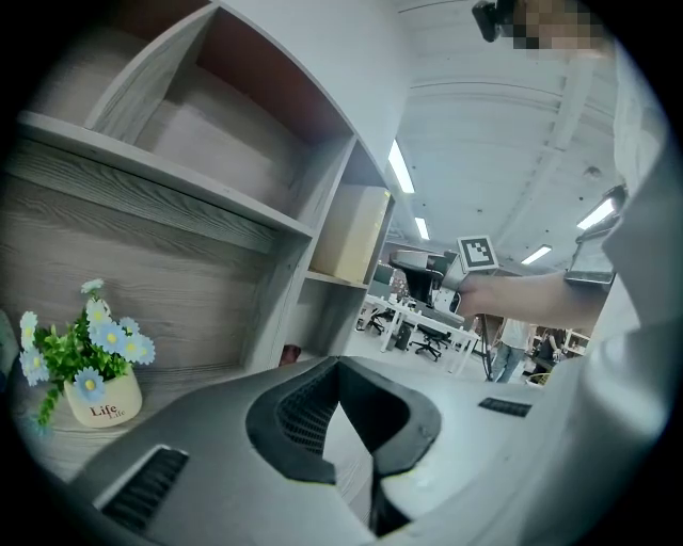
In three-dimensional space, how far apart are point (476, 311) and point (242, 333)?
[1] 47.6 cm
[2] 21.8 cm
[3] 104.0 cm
[1]
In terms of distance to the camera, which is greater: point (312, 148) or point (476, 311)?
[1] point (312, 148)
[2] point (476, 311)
[1]
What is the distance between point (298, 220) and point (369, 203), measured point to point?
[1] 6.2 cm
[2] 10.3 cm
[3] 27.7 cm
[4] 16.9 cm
[4]
